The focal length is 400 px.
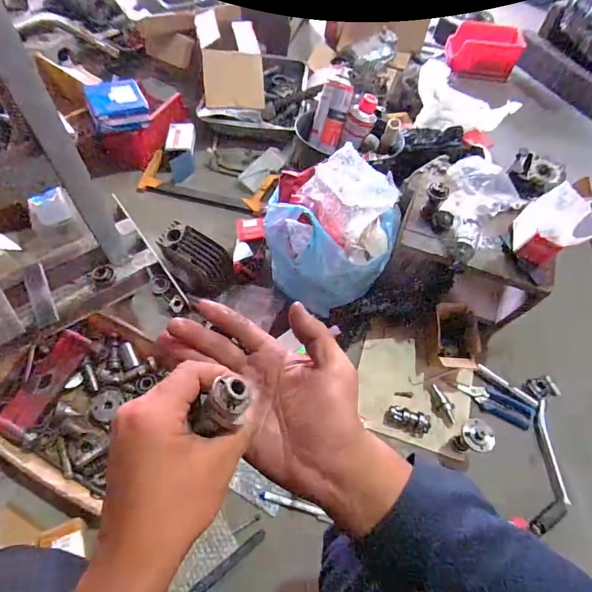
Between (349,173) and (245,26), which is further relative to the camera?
(245,26)

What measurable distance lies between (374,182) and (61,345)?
0.641 m

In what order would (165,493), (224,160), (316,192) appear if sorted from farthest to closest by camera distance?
(224,160) → (316,192) → (165,493)

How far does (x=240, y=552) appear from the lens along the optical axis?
0.641m

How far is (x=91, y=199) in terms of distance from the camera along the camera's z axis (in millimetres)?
561

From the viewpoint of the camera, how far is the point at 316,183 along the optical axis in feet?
1.959

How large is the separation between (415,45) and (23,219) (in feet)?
4.628

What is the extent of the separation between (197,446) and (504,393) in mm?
733

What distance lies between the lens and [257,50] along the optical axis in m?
1.148

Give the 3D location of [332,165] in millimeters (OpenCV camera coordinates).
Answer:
(57, -204, 621)

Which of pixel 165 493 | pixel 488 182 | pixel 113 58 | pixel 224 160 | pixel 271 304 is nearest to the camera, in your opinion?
pixel 165 493

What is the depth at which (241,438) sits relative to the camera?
26.8 cm

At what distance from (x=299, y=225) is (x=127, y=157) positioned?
2.217 feet

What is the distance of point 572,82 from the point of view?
138.9cm

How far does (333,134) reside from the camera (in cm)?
90.2

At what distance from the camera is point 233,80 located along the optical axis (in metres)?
1.103

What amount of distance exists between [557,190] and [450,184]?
0.241m

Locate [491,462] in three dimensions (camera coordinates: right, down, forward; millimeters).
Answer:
(383, 325, 781)

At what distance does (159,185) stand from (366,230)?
0.641 metres

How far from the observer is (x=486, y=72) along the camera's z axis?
4.662 ft

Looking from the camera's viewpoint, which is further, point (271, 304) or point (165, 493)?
point (271, 304)

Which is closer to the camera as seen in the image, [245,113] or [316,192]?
[316,192]

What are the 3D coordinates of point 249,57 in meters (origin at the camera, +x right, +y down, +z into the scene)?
(-0.130, -0.661, 1.104)
